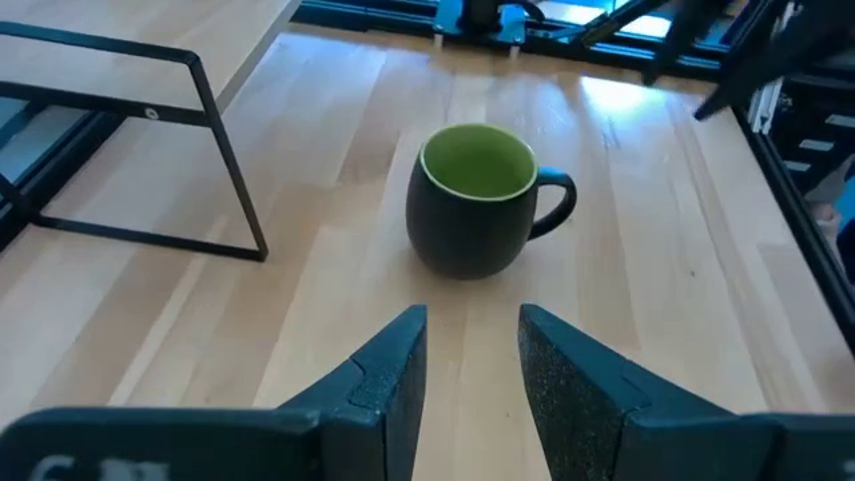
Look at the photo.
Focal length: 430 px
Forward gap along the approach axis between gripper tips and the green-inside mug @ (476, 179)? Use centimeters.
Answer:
25.5 cm.
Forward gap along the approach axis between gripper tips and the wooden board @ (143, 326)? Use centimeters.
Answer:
18.6 cm.
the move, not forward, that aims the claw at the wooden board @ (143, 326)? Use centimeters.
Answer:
Left: 22.8 cm and down: 11.3 cm.
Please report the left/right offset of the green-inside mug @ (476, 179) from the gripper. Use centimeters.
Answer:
Right: 2.6 cm.
